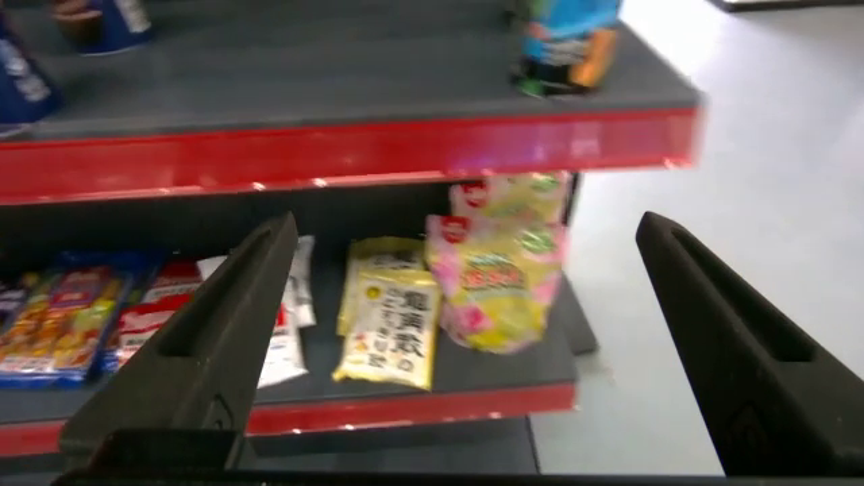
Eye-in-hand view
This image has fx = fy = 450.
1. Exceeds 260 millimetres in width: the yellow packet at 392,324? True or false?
False.
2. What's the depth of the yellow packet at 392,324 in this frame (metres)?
Roughly 0.66 metres.
